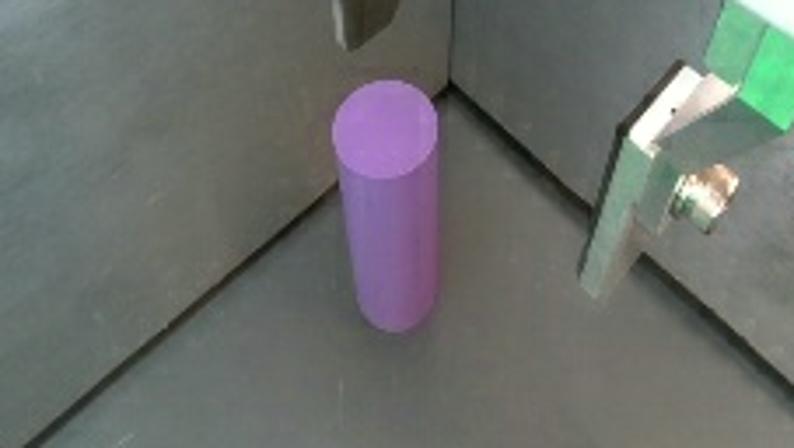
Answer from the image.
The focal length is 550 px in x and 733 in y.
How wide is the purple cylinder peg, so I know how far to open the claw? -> 4.5 cm
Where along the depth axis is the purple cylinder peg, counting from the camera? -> 25.6 cm
